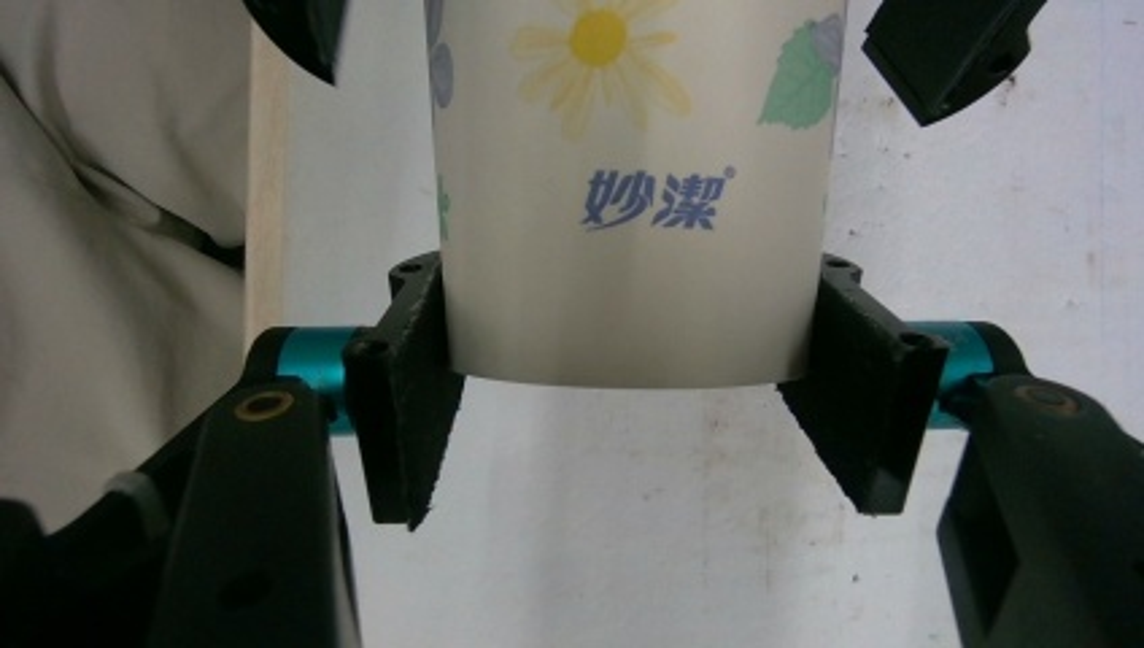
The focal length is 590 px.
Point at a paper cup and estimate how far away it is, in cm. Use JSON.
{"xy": [632, 114], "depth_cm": 5.8}
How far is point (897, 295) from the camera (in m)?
0.213
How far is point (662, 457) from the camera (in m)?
0.202
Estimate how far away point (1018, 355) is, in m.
0.071
